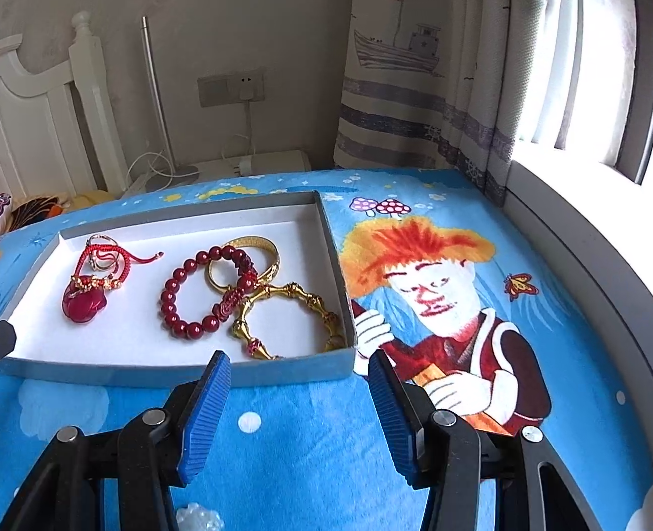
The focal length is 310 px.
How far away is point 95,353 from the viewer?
16.8 centimetres

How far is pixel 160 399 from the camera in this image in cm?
15.2

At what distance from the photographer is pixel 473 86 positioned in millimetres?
320

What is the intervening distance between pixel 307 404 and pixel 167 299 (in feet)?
0.410

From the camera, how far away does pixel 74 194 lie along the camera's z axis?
710 millimetres

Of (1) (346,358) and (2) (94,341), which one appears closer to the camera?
(1) (346,358)

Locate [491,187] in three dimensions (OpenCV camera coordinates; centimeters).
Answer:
(20.8, -10.0, 34.0)

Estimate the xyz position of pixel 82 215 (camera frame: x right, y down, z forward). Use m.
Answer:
(-0.322, -0.073, 0.314)

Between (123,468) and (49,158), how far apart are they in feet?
3.456

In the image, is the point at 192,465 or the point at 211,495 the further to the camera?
the point at 211,495

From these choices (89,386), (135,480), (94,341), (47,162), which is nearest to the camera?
(135,480)

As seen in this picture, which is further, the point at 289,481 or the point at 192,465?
the point at 289,481

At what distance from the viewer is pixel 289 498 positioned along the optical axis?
117mm

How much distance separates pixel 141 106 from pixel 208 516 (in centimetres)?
91.8

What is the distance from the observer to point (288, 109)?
0.761 meters

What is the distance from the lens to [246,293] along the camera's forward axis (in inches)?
7.76

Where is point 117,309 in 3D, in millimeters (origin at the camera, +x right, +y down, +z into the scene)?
(-165, 33, 201)

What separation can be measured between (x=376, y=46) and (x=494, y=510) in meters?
0.608

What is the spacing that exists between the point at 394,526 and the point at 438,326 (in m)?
0.131

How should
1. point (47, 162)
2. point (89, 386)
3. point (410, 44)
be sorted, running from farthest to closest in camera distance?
1. point (47, 162)
2. point (410, 44)
3. point (89, 386)

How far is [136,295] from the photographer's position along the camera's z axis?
21.3 cm

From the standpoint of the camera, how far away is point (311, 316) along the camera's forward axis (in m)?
0.201

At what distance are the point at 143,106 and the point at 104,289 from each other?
2.354ft
